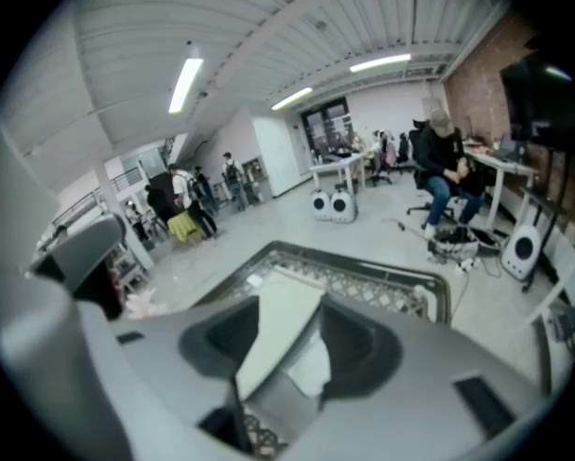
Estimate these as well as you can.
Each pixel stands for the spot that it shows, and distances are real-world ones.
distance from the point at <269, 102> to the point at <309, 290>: 5.24 m.
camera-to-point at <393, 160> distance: 2.39 m.
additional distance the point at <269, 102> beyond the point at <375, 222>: 1.81 m.
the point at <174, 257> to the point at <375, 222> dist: 3.85 m.
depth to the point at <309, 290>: 0.27 m.
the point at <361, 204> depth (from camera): 2.20 m.
